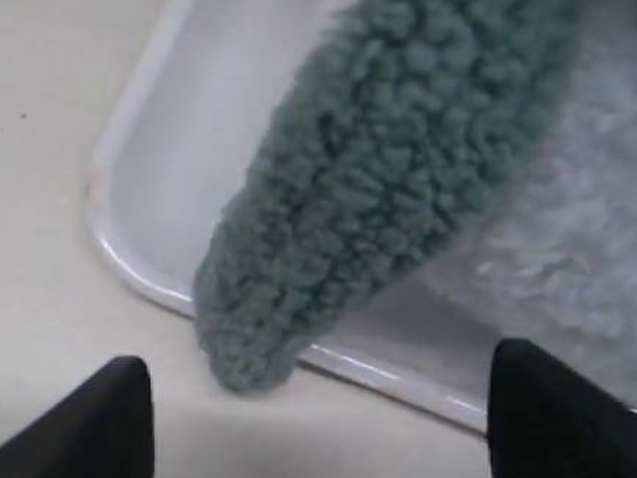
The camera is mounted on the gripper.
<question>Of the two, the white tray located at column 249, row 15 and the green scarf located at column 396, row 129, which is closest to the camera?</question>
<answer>green scarf</answer>
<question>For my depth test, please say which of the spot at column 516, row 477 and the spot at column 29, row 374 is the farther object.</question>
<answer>spot at column 29, row 374</answer>
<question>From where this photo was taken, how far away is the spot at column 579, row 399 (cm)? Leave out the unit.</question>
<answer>9.5</answer>
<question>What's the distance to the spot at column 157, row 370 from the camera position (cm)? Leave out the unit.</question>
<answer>18.5</answer>
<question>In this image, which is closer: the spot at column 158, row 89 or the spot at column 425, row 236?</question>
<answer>spot at column 425, row 236</answer>
